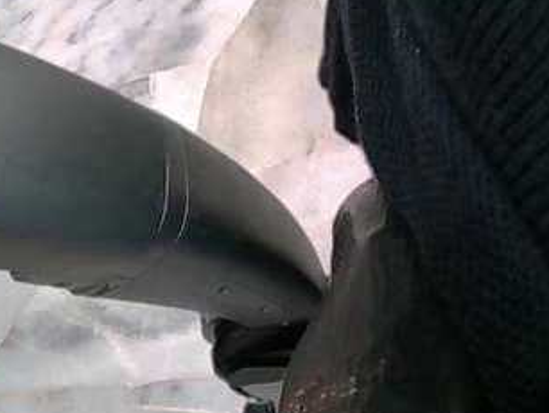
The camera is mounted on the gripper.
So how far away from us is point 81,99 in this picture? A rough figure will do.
32 centimetres
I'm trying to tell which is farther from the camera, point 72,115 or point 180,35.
point 180,35
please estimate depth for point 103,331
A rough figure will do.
97 centimetres
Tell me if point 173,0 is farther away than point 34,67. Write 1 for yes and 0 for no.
1
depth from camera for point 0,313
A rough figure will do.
103 centimetres
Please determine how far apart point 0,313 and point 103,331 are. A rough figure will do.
16 centimetres
